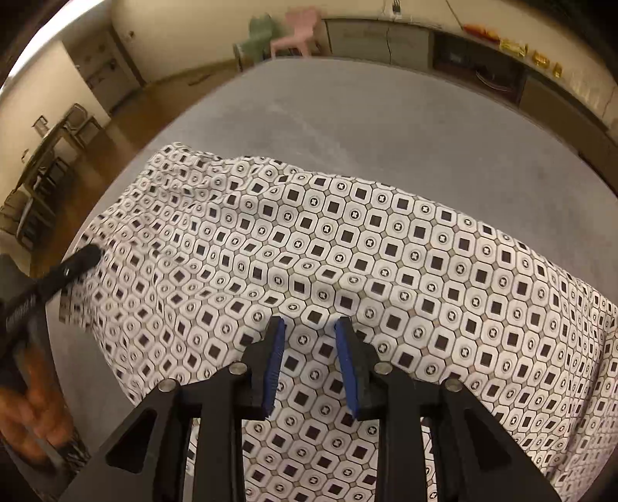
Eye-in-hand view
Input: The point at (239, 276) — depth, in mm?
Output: 179 millimeters
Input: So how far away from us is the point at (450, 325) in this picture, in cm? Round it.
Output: 13 centimeters
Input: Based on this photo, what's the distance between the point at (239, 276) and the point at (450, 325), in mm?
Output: 156 millimeters
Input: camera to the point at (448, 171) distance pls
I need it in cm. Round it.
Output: 23 centimeters
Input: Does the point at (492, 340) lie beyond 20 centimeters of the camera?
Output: Nope
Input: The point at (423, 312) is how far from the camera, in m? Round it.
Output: 0.14 meters
